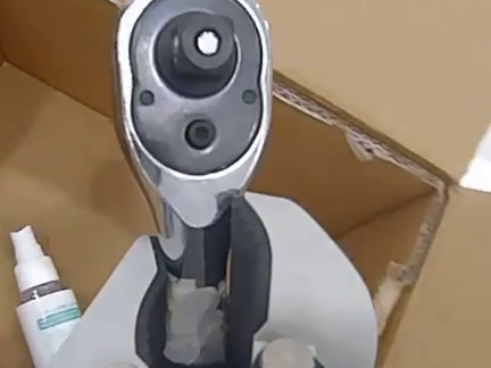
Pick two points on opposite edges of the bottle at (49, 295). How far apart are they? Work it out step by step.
Real span ~ 3.4 cm
Endpoints: (17, 305), (71, 290)
Apparent span = sqrt((71 - 17)**2 + (305 - 290)**2) = 56 px
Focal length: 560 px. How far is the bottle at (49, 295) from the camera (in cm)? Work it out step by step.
Depth = focal length * real span / apparent span = 560 * 3.4 / 56 = 34.0 cm
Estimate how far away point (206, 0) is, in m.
0.104
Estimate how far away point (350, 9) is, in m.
0.293
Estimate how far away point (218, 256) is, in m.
0.113
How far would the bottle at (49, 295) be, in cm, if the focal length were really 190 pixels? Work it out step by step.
Depth = focal length * real span / apparent span = 190 * 3.4 / 56 = 11.5 cm
